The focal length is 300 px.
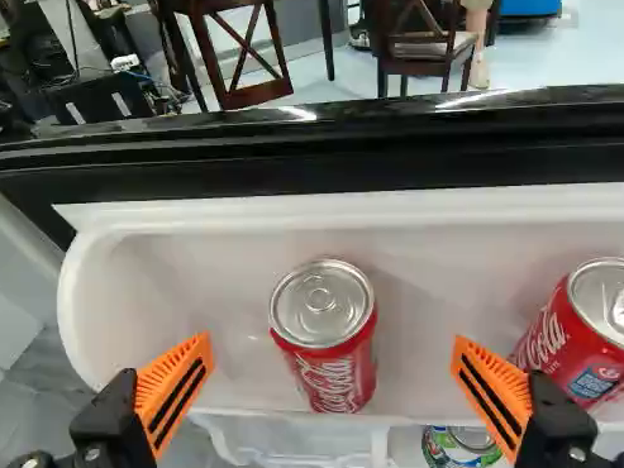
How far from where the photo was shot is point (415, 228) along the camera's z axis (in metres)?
0.147

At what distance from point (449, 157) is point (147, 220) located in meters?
0.143

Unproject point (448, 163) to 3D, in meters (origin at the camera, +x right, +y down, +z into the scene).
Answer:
(0.055, -0.028, 0.122)

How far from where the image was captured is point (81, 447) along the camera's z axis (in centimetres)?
9.7

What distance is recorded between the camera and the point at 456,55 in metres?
1.521

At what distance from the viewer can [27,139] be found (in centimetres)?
16.0

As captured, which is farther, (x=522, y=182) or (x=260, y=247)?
(x=260, y=247)

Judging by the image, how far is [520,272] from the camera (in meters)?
0.151

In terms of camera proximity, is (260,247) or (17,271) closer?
(260,247)

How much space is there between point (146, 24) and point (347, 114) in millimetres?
3087

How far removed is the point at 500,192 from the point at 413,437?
307 mm

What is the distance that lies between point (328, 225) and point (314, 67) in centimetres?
345.4

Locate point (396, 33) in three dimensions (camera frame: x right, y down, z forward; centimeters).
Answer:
(43.2, -99.4, 161.4)

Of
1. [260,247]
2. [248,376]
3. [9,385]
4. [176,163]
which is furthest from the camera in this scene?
[9,385]

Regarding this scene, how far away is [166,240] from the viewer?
17.9cm

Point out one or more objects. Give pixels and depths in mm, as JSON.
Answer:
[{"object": "red can", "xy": [327, 335], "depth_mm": 132}, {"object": "green can", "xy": [462, 449], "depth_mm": 227}]

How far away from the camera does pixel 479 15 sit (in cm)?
219.5

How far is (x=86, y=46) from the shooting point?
1.468 metres
